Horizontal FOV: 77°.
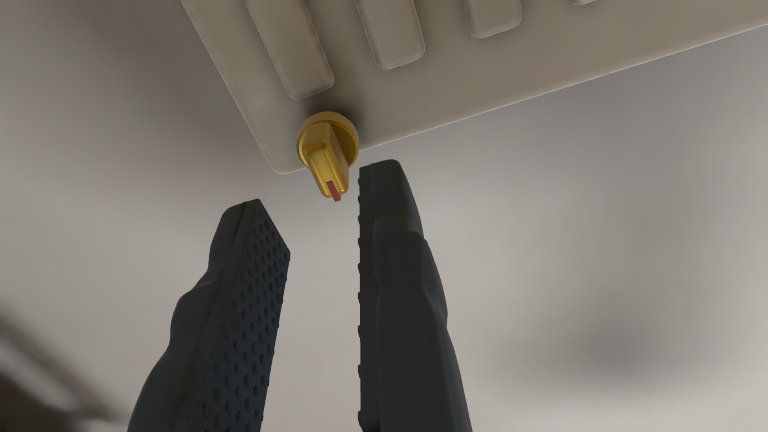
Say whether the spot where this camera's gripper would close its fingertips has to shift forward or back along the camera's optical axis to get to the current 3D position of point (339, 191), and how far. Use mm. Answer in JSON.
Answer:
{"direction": "forward", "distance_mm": 25}

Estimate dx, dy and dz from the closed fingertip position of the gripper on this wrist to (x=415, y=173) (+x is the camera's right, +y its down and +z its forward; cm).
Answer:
(2.4, -2.2, 16.5)

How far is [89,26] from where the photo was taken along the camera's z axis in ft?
0.793

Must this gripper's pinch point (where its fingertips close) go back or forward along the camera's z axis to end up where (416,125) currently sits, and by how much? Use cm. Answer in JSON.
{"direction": "forward", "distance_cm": 4.8}

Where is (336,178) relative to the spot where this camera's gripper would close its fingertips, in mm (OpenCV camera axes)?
(-11, -7, 22)

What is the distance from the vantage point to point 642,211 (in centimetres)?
32.9

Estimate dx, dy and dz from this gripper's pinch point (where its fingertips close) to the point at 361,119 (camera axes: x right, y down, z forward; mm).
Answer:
(-4, -31, 45)

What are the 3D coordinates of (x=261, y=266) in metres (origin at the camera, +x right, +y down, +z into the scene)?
(-0.031, 0.013, 0.122)

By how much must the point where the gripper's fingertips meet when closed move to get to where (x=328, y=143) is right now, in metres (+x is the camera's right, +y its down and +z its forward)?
(-0.013, -0.018, 0.017)

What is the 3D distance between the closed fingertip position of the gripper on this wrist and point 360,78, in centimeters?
5.7

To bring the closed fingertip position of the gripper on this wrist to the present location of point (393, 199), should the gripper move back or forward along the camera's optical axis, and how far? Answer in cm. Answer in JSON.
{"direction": "back", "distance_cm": 2.4}

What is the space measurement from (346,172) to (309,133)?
18 mm

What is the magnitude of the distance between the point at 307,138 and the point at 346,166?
19 millimetres

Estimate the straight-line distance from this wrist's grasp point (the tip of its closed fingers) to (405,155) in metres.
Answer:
0.162

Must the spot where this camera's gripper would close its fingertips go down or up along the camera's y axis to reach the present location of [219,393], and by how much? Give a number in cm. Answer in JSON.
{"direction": "down", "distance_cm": 3.8}

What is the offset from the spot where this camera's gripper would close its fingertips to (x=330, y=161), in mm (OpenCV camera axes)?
(-13, -13, 19)

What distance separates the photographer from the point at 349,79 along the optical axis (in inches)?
6.78

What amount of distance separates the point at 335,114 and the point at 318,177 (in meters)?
0.026

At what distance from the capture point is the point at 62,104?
0.264 metres

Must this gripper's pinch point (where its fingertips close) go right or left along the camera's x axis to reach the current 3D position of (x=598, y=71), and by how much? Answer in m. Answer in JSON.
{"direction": "right", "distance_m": 0.082}
